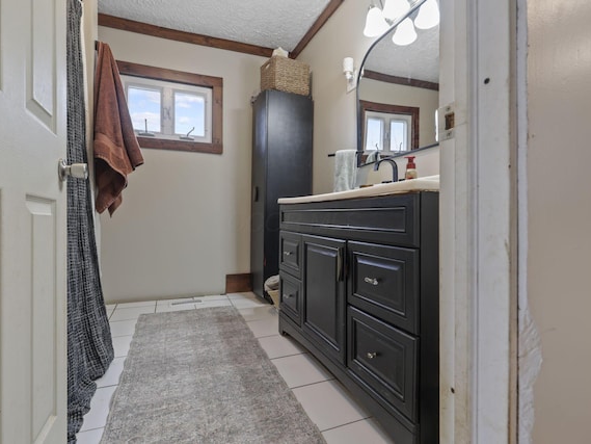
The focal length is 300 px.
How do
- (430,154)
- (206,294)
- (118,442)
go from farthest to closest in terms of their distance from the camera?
(206,294) > (430,154) > (118,442)

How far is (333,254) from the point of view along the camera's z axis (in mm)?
1364

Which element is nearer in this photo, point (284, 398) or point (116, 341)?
point (284, 398)

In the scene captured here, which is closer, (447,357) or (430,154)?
(447,357)

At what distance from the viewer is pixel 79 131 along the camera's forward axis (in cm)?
139

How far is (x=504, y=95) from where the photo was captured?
45cm

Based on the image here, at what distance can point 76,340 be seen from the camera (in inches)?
51.6

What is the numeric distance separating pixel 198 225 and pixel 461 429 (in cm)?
270

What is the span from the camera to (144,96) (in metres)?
2.80

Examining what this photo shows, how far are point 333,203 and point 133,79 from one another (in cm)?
243

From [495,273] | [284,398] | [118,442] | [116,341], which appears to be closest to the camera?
[495,273]

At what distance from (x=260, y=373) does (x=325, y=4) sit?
2.67 metres

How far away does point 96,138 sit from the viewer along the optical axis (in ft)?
5.58

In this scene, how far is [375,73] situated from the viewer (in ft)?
6.50

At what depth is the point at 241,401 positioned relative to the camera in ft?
4.18

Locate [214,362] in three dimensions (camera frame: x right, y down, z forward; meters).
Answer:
(-0.43, 0.74, 1.61)

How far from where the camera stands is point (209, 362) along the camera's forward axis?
63.5 inches

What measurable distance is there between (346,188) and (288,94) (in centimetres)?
115

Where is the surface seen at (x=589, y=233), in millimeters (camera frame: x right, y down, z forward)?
(504, 20, 522)

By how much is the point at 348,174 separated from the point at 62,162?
1.65 m

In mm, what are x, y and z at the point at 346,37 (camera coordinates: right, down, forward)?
(384, -1389, 2300)

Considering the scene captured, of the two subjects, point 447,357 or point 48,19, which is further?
point 48,19

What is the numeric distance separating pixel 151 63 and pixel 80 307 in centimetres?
227
